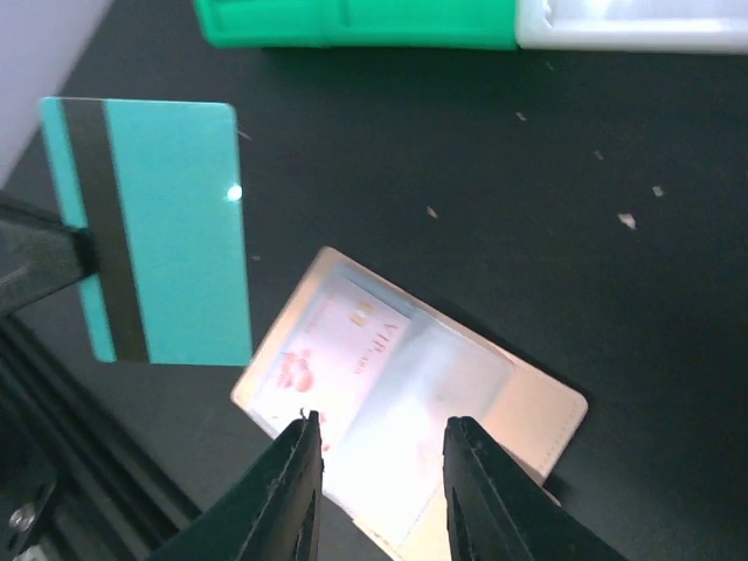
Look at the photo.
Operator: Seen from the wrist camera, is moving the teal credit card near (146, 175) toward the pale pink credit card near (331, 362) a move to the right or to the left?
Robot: right
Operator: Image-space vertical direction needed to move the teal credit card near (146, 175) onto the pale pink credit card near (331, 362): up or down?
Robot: down
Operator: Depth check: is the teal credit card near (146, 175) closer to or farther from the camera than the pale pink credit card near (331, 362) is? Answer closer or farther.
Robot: closer
